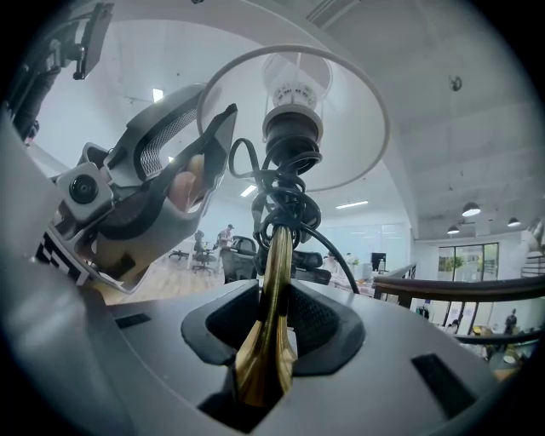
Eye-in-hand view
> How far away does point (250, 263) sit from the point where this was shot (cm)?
116.7 cm.
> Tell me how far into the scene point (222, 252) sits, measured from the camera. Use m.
1.332 m.
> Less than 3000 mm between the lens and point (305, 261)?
Yes.
